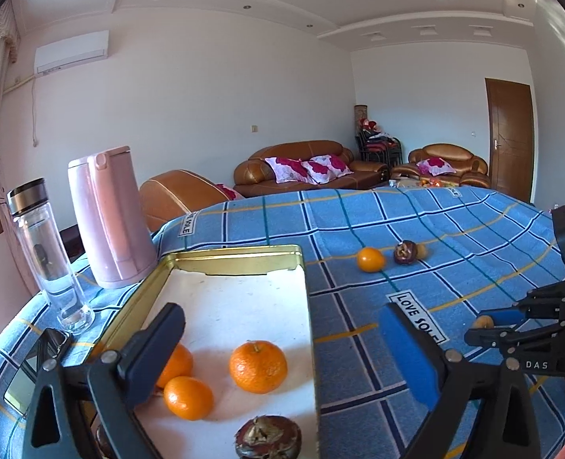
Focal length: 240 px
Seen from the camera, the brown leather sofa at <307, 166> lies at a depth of 273 centimetres.
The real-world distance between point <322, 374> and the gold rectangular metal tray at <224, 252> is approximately 21 centimetres.
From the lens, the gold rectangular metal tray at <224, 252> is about 33 centimetres away.
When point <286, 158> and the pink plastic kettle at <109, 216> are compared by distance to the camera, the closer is the pink plastic kettle at <109, 216>.
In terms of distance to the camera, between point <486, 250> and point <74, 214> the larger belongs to point <74, 214>.
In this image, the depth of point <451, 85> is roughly 278 centimetres.
